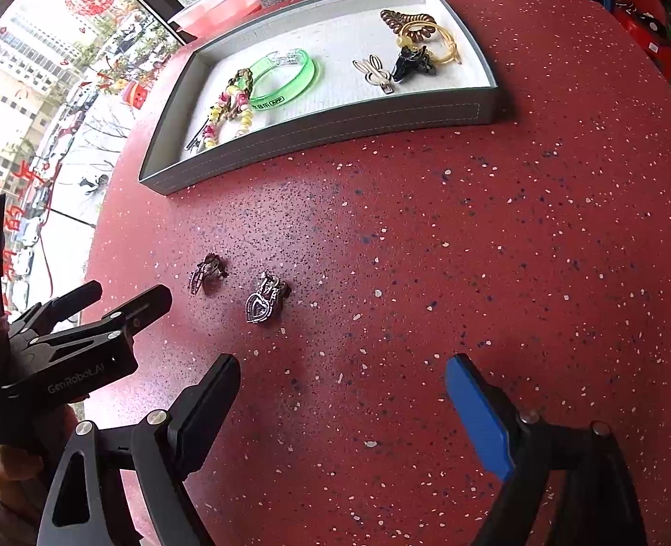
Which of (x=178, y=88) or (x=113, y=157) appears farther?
(x=113, y=157)

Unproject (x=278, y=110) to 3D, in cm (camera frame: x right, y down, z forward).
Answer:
(-4.8, -13.6, 21.1)

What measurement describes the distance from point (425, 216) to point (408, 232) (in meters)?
0.014

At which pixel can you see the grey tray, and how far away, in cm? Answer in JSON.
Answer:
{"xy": [326, 129], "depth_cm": 17.2}

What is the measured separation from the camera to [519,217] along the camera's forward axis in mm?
140

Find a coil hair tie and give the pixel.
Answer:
[407,19]

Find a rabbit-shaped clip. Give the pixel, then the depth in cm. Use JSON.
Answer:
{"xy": [375, 72], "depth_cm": 18.5}

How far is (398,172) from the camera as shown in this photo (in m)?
0.169

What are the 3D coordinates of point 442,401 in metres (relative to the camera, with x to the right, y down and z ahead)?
(0.056, 0.068, 0.134)

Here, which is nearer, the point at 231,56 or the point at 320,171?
the point at 320,171

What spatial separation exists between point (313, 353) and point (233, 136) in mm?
193

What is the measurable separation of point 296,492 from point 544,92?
34.1 cm

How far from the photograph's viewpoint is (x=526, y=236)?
5.37 inches

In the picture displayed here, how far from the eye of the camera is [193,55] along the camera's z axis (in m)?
0.255

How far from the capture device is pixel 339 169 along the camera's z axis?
0.182 metres

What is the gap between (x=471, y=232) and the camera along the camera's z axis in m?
0.147

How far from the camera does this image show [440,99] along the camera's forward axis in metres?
0.139

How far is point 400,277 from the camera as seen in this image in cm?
15.5

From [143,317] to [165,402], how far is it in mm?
104

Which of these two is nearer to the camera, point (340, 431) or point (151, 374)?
point (340, 431)
